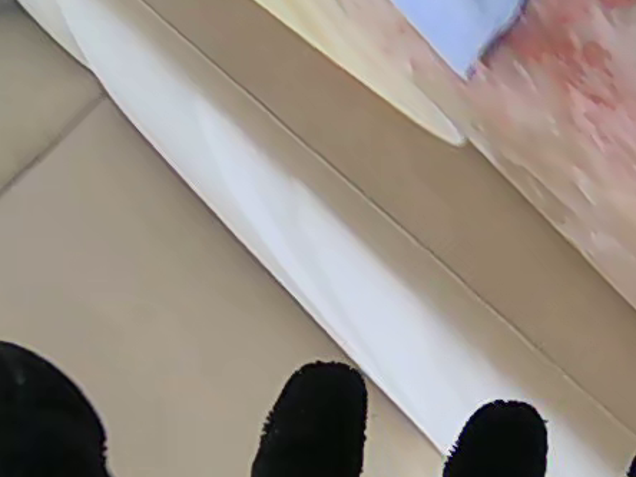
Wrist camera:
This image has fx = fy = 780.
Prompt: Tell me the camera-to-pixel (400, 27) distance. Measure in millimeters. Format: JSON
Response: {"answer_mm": 472}

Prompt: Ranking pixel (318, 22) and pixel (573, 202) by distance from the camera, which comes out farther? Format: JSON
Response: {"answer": "pixel (318, 22)"}

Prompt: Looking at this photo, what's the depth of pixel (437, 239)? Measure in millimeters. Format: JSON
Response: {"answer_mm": 487}

